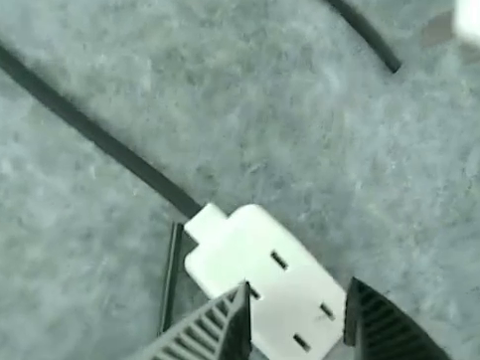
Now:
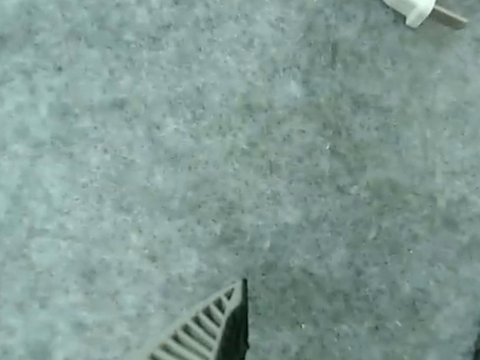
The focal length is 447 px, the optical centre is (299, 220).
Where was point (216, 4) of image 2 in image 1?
out of view
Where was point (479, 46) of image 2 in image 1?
out of view
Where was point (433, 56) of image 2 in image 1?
out of view
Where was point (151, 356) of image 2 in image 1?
on the gripper
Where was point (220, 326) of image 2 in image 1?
on the gripper
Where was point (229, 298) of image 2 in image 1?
on the gripper
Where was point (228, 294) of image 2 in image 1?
on the gripper
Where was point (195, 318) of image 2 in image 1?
on the gripper
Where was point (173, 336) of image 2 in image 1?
on the gripper
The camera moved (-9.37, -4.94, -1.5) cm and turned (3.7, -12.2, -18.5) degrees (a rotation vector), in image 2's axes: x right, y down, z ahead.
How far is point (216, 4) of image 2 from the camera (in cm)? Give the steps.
Same point in image 1: out of view, so can't triangulate
Depth by eye ≈ 15.1 cm
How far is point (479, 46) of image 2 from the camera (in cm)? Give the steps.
Same point in image 1: out of view, so can't triangulate
Depth by eye ≈ 16.5 cm
